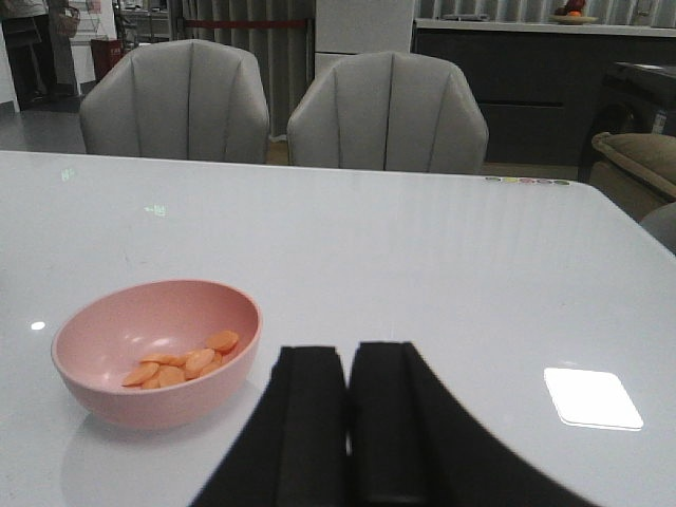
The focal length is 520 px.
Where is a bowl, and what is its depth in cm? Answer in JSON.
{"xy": [170, 317], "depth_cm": 40.9}
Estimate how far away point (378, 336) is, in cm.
45.2
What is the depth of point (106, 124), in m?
1.315
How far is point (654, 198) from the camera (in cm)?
129.4
